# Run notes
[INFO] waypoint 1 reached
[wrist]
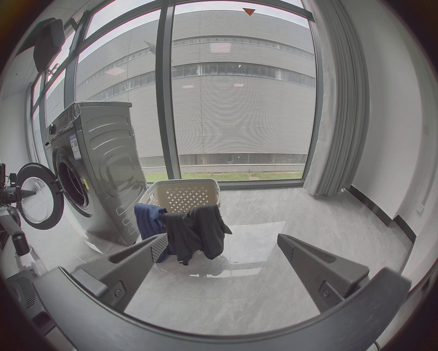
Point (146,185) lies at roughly 31.6 inches from the camera.
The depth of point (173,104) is 36.1 inches.
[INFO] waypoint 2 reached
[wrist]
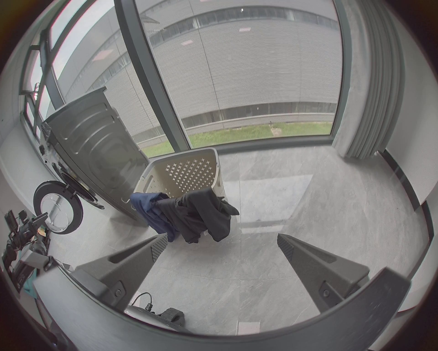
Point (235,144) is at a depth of 41.2 inches.
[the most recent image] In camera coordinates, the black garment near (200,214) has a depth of 15.3 inches.
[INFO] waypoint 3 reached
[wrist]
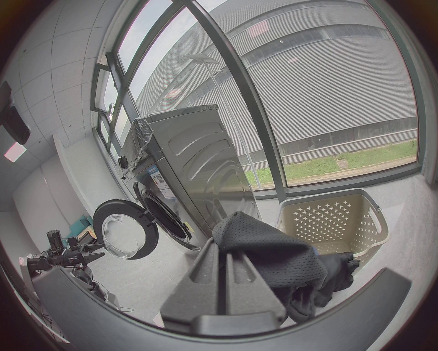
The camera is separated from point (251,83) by 25.8 inches.
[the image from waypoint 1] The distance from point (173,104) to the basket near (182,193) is 31.2 inches.
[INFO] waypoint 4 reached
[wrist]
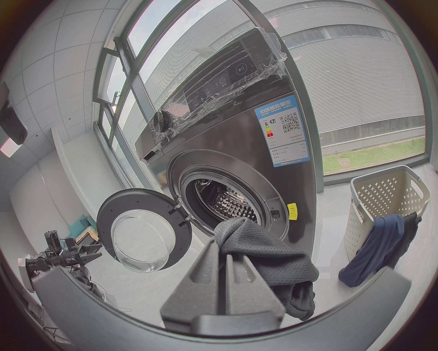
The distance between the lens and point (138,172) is 93.6 inches.
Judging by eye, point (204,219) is 20.2 inches from the camera.
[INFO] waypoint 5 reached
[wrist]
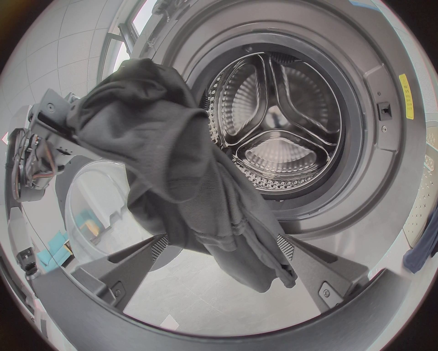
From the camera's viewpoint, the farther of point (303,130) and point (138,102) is point (303,130).
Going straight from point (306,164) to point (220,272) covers 22.8 inches.
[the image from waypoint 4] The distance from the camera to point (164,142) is 12.8 inches.
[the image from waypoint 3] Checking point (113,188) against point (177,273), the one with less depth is point (177,273).
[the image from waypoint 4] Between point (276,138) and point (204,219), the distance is 17.7 inches.
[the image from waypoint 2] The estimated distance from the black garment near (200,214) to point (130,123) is 46.0 inches.
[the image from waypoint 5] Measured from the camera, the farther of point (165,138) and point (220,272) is point (220,272).
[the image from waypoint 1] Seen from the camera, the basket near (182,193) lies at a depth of 27.7 inches.
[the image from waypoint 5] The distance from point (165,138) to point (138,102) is 1.7 inches.
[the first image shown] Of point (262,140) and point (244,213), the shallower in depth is point (244,213).
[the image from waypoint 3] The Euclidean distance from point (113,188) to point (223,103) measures 165.9 inches.
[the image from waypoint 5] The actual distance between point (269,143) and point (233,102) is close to 9.0 inches.
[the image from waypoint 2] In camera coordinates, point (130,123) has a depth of 36.7 inches.
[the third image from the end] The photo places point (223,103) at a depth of 32.9 inches.
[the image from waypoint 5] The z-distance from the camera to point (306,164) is 15.4 inches.
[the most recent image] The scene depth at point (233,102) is 17.5 inches.
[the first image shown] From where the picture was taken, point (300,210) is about 34.8 inches away.
